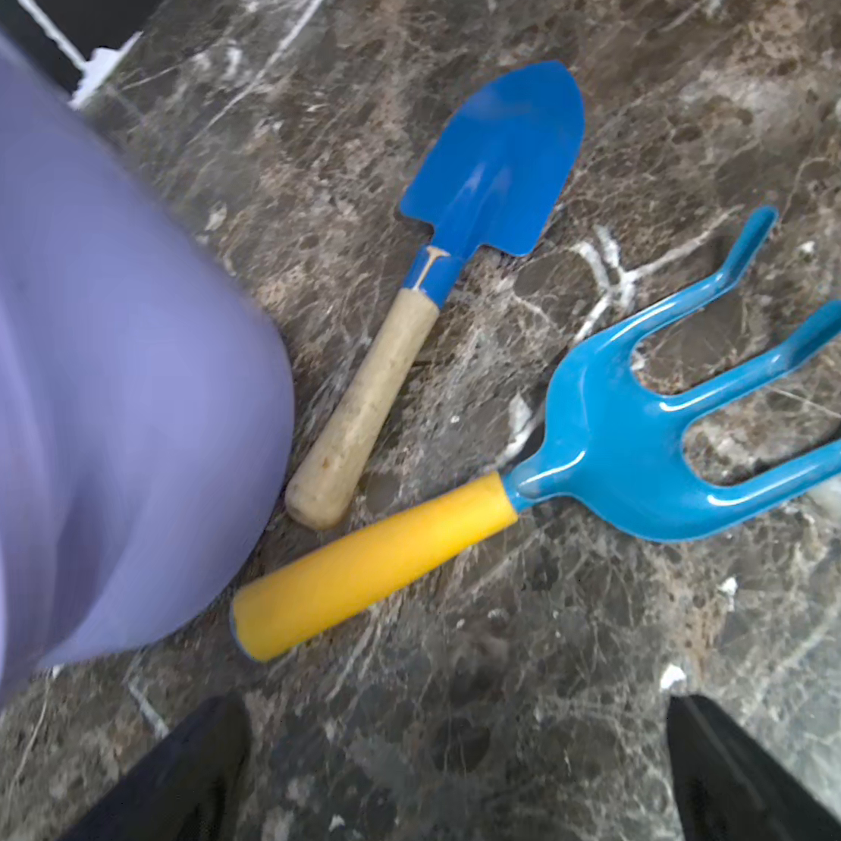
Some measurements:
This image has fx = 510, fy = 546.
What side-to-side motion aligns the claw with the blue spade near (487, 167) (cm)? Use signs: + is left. -1.4
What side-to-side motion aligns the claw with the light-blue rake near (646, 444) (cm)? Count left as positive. -6.1
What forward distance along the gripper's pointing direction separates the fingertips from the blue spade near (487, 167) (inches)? 6.7
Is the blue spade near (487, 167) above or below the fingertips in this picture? above
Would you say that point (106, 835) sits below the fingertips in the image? yes
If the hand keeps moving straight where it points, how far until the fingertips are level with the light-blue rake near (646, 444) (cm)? 8.1
